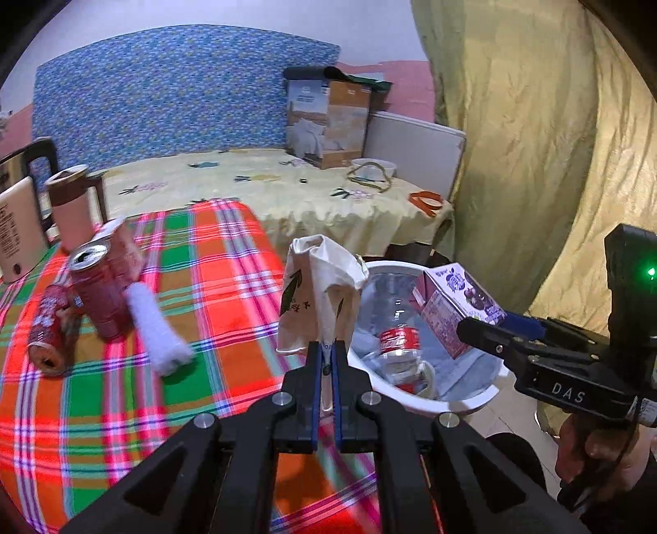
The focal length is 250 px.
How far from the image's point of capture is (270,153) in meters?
1.337

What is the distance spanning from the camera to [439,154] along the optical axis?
0.996m

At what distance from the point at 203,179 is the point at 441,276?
957 millimetres

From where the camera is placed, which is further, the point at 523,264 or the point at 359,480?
the point at 523,264

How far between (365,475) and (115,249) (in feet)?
1.050

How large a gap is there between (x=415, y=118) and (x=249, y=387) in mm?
1381

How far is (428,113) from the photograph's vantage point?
100.3cm

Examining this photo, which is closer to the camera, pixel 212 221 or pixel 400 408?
pixel 400 408

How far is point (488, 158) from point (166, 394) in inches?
45.44

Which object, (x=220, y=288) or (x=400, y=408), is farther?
(x=220, y=288)

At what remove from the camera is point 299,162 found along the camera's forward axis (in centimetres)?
125.3

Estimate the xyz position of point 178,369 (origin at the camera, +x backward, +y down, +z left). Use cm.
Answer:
(-18.0, 7.2, 12.4)

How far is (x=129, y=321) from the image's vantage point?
0.649ft

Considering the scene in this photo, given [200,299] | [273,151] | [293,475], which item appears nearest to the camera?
[293,475]

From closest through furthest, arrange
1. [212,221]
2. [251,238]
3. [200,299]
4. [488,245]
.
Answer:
1. [200,299]
2. [251,238]
3. [212,221]
4. [488,245]

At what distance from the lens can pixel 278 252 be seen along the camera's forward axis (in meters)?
0.684

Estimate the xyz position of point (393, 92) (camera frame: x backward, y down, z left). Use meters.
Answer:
(-1.129, -1.119, -0.404)

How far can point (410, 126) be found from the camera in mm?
1073

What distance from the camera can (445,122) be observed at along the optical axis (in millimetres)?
954

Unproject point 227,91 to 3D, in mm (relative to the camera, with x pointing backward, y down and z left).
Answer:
(-1041, -1084, 548)

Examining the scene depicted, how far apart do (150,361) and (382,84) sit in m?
1.599

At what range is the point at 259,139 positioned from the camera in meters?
1.343

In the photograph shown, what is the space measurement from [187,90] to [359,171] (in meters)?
1.065
